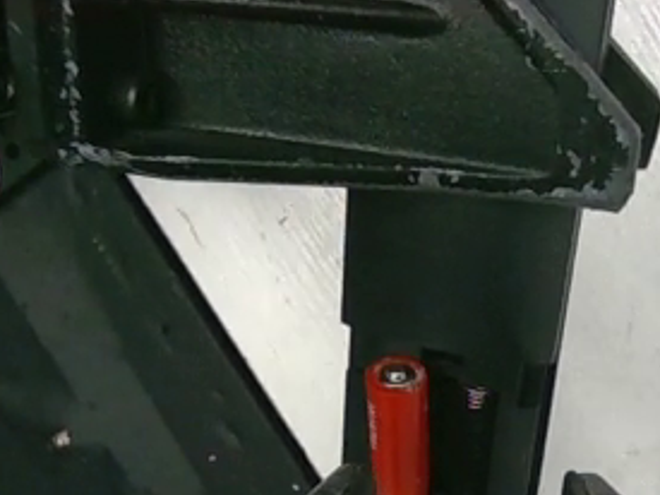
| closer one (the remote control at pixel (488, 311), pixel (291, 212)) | the remote control at pixel (488, 311) |
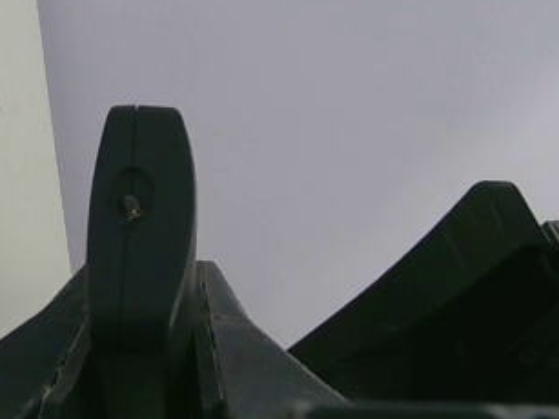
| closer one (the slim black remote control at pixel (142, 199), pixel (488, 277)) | the slim black remote control at pixel (142, 199) |
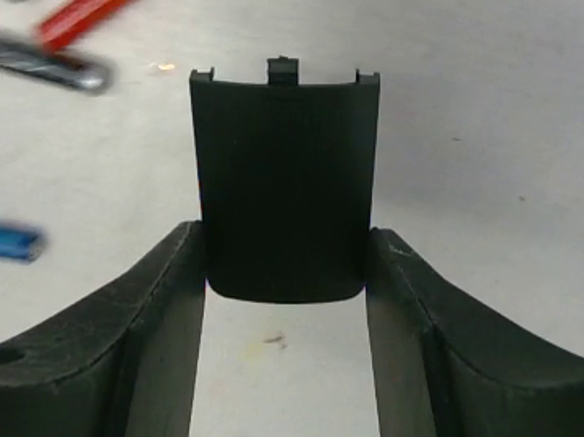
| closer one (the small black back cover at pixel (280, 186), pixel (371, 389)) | the small black back cover at pixel (280, 186) |
